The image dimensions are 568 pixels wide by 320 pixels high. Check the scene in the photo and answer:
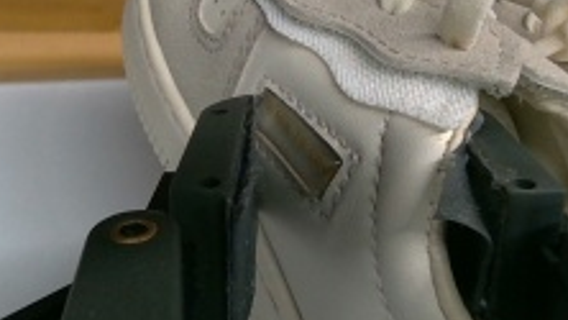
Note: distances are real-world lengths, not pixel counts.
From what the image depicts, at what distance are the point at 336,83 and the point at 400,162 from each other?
0.054 ft

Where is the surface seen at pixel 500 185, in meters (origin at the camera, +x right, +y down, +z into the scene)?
(0.029, 0.003, 0.074)

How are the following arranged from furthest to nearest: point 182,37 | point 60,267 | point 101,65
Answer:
point 101,65, point 60,267, point 182,37

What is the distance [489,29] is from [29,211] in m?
0.17

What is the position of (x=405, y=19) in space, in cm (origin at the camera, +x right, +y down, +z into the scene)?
(2.1, -2.4, 9.3)

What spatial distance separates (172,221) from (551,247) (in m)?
0.05

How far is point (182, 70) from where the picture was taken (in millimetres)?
122

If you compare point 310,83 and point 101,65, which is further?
point 101,65

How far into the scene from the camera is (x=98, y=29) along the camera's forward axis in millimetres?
246

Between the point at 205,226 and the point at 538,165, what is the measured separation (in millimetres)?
47

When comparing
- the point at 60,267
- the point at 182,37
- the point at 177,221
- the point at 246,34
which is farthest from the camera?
the point at 60,267

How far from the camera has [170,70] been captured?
5.03 inches

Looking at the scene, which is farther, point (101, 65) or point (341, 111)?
point (101, 65)

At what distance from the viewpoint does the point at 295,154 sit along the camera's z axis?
93mm

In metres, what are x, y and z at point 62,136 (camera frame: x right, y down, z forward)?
(-0.086, -0.009, 0.216)

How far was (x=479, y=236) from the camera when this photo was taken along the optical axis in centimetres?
7.7

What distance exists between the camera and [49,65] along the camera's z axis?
0.22 metres

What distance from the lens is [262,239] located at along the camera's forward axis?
0.328ft

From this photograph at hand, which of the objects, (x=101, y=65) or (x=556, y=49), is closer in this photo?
(x=556, y=49)

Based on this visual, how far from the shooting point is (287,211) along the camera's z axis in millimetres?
95

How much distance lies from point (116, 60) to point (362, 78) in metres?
0.17

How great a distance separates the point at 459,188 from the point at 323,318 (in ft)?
0.10

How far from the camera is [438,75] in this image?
3.40 inches
